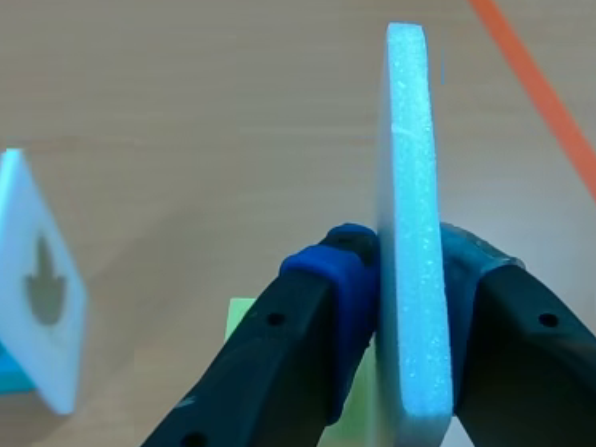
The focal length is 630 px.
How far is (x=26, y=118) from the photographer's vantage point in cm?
35.2

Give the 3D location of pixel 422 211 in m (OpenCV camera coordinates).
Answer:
(0.018, -0.002, 0.092)

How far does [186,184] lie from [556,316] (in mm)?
262

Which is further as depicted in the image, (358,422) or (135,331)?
(135,331)

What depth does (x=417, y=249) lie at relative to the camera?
0.089 meters

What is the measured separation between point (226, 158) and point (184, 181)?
2.6 cm

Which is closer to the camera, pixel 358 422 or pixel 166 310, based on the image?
pixel 358 422

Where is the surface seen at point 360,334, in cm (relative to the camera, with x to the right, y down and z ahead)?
(1.1, 1.9, 10.8)

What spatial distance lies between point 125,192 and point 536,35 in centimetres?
29.3

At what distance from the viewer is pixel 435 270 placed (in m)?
0.088

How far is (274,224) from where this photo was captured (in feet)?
1.034

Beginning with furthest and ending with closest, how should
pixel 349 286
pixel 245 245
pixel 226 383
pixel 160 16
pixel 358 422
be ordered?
pixel 160 16 → pixel 245 245 → pixel 358 422 → pixel 349 286 → pixel 226 383

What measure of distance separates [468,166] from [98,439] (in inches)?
9.04

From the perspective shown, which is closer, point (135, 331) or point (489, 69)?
point (135, 331)

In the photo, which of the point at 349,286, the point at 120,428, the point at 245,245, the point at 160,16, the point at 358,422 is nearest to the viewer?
the point at 349,286

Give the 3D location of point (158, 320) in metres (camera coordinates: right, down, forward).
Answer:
(-0.060, 0.042, 0.280)

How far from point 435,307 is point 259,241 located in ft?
0.742

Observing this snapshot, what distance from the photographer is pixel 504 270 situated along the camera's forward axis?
0.097 metres

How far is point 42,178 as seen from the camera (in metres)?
0.327

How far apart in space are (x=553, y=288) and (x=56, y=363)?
223 millimetres

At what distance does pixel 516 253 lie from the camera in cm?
31.1

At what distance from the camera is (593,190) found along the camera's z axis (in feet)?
1.112

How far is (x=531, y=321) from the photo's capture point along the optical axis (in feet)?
0.275
